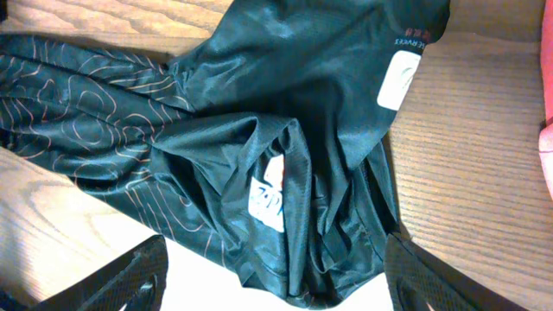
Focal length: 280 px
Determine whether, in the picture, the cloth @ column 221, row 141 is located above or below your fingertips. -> above
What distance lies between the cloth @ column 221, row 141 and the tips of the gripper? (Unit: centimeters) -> 13.6 centimeters
